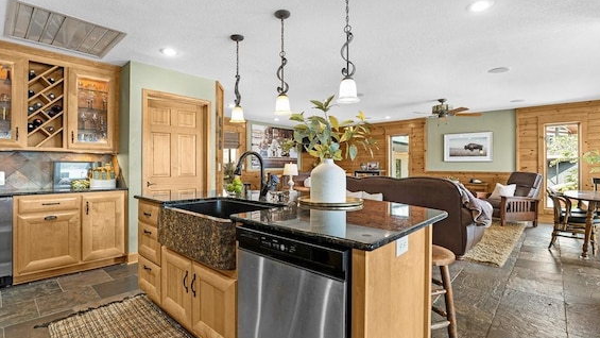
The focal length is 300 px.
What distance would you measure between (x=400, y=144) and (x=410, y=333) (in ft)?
27.4

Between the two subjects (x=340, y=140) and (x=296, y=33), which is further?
(x=296, y=33)

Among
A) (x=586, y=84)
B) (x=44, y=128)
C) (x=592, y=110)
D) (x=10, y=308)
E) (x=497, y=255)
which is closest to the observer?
(x=10, y=308)

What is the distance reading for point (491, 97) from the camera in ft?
18.4

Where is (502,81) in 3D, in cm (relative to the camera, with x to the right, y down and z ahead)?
(297, -129, 455)

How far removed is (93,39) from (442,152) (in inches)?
296

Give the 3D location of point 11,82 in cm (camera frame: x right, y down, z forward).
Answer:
(-291, -87, 293)

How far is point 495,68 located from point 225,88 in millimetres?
3816

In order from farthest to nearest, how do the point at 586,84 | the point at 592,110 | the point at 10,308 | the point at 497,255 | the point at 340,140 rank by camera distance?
the point at 592,110 → the point at 586,84 → the point at 497,255 → the point at 10,308 → the point at 340,140

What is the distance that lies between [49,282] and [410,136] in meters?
8.01

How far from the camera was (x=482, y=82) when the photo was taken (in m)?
4.62

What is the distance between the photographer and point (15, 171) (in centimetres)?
314

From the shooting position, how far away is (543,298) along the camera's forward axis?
270cm

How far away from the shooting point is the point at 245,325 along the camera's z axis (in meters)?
1.45

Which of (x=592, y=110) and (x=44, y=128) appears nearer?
(x=44, y=128)

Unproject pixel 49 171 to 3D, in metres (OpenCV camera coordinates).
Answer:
(-2.85, 0.03, 3.34)

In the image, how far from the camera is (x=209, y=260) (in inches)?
63.8

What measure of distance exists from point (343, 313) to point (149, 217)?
1742 mm

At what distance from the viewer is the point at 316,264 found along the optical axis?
116 cm

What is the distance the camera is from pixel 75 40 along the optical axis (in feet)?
9.34

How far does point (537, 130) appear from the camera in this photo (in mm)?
6510

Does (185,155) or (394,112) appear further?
(394,112)

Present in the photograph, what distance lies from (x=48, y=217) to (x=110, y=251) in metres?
0.72
